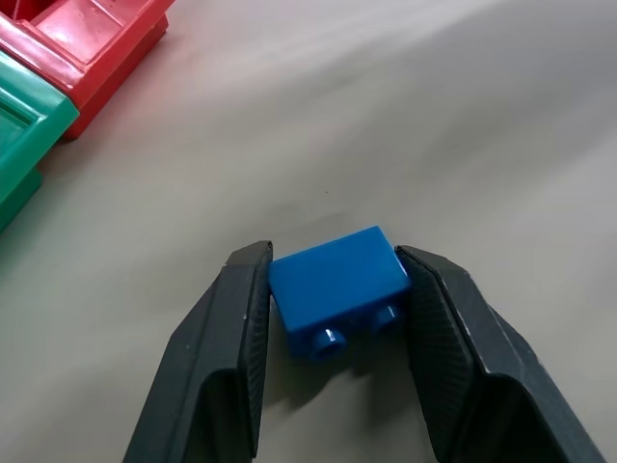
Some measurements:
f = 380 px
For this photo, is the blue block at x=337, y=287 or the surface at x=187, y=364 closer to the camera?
The surface at x=187, y=364.

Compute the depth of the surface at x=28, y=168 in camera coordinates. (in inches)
4.5 in.

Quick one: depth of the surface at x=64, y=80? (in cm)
12.3 cm.

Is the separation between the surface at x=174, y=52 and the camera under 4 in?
No.

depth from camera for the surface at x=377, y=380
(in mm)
86 mm.

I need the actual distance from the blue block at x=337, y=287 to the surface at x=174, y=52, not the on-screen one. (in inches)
5.8 in.

